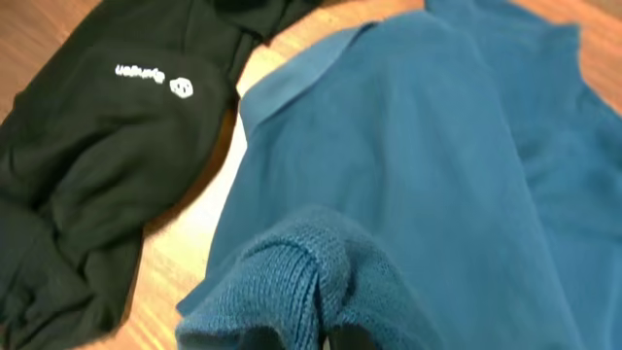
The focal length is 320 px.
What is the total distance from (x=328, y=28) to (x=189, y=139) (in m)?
0.18

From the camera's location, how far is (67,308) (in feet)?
0.76

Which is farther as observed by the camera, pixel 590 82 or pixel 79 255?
pixel 590 82

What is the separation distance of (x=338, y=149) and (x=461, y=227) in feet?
0.37

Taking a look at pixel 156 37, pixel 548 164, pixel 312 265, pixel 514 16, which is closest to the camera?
pixel 312 265

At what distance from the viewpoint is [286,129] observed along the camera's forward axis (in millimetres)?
277

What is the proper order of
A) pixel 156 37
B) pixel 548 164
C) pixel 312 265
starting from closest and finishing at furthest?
1. pixel 312 265
2. pixel 548 164
3. pixel 156 37

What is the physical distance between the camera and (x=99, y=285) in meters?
0.23

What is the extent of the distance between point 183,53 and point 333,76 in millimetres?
139

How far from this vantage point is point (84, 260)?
0.23 m

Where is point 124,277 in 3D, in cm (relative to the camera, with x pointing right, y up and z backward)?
(-14.5, -7.9, -24.2)

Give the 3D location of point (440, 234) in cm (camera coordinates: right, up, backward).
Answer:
(9.8, -4.5, -24.0)

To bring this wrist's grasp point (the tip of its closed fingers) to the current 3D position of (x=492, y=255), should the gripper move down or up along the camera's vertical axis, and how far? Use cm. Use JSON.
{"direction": "down", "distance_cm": 2.5}

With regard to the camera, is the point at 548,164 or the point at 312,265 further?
the point at 548,164

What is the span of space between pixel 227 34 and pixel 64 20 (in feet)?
0.57

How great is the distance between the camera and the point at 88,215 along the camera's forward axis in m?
0.24

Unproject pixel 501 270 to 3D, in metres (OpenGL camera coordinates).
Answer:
(0.139, -0.070, -0.229)

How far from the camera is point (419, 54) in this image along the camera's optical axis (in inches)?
11.12

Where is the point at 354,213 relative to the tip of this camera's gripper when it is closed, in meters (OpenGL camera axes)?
(0.035, 0.004, -0.157)

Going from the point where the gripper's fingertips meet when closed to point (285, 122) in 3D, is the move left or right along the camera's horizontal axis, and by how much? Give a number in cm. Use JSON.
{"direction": "left", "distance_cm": 2.2}

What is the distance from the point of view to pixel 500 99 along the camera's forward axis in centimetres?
27.3

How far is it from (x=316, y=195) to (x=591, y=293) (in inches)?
8.83

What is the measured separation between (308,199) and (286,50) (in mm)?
158

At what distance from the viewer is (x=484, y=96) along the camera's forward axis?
0.27 metres

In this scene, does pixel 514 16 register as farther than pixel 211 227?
Yes

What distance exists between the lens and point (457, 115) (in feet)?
0.86

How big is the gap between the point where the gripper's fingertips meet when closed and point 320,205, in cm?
15.9
